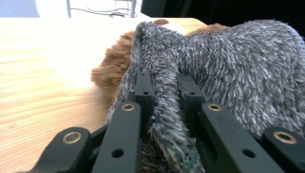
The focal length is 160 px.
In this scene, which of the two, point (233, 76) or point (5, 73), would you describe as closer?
point (233, 76)

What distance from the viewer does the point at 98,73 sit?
0.697ft

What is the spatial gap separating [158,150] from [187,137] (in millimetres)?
17

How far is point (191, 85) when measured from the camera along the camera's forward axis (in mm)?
93

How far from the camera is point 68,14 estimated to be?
1.702 metres

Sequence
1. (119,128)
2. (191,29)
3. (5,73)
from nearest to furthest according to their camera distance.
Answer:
1. (119,128)
2. (5,73)
3. (191,29)

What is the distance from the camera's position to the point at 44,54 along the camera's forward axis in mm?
276

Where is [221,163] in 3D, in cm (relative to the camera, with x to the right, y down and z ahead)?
(2.5, 2.8, 5.6)

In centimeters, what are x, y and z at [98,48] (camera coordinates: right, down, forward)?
(-11.4, -8.0, 32.7)

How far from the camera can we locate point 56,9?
1615mm

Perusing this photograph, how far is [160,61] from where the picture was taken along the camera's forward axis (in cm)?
11.8

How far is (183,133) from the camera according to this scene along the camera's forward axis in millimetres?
81

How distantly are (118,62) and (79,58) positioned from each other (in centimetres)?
12.9

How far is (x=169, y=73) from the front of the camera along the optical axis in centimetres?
10.5

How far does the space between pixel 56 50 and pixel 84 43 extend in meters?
0.059

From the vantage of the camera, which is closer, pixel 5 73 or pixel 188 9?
pixel 5 73

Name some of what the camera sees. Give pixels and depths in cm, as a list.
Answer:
- bear (111, 68): 20.2 cm

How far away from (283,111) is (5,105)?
283mm
